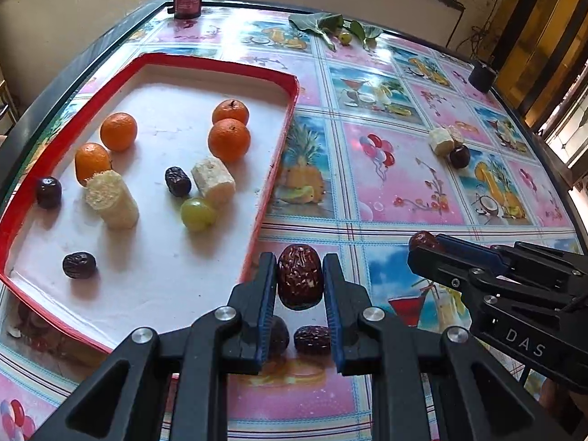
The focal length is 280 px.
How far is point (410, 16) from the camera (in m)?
1.075
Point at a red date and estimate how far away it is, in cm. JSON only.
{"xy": [299, 275], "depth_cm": 10.9}
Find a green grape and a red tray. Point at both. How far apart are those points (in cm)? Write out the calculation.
Green grape: at (196, 214), depth ≈ 17.0 cm
Red tray: at (277, 150), depth ≈ 22.4 cm
Offset across the image ≈ 6.7 cm
Depth offset = 22.4 − 17.0 = 5.4 cm
Straight-line distance = √(offset across the image² + depth offset²) = √(6.7² + 5.4²) = 8.6 cm
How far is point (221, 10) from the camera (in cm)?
45.6
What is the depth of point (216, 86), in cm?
28.4
